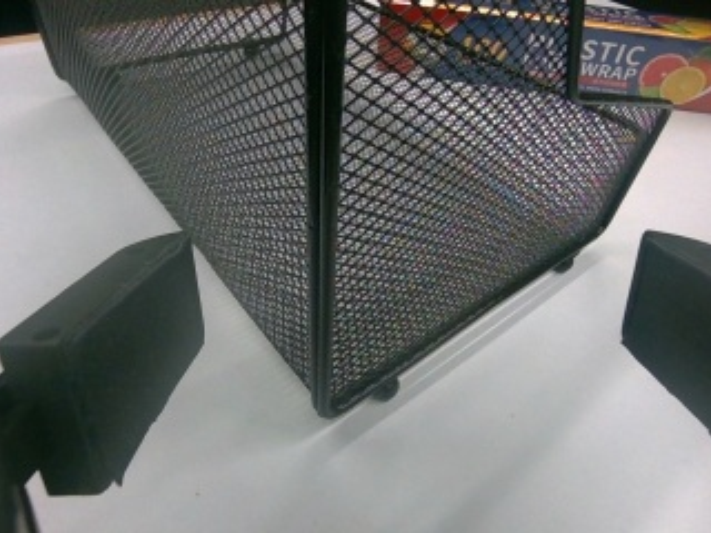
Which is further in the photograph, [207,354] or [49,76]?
[49,76]

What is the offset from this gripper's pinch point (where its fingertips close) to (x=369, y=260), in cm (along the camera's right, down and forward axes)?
(-0.7, 0.3, 1.6)

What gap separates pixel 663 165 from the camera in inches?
12.60

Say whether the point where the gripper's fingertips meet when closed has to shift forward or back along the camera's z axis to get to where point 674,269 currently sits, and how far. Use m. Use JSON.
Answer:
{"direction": "back", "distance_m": 0.029}

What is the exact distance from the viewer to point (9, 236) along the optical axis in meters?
0.23

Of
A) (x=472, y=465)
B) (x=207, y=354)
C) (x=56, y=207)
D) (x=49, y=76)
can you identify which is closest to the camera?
(x=472, y=465)

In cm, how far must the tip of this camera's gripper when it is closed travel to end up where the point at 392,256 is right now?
2.0

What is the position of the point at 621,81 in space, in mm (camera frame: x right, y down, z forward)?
(211, -148, 370)

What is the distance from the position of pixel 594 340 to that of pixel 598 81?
264 millimetres

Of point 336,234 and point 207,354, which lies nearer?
point 336,234

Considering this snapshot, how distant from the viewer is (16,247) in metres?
0.22

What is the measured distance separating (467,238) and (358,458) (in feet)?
0.26

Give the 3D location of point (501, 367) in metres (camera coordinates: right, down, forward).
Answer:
(0.058, 0.040, 0.189)

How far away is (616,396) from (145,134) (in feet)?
0.73

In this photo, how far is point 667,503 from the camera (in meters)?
0.15

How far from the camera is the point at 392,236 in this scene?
0.402ft

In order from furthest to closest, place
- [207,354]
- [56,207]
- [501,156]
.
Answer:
[56,207] → [207,354] → [501,156]

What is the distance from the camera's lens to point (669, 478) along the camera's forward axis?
15.9 centimetres

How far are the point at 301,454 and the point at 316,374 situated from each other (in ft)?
0.12

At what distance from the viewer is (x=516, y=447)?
6.48 inches

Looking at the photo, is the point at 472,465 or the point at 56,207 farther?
the point at 56,207

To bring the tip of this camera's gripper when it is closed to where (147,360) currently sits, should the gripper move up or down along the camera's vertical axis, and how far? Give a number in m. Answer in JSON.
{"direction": "down", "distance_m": 0.020}

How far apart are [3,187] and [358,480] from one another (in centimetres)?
23.3

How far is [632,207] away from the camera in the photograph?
0.28m

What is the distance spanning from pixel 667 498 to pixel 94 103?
329 millimetres

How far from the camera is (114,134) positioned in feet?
0.90

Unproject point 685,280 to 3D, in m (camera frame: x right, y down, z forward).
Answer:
(0.055, 0.002, 0.076)
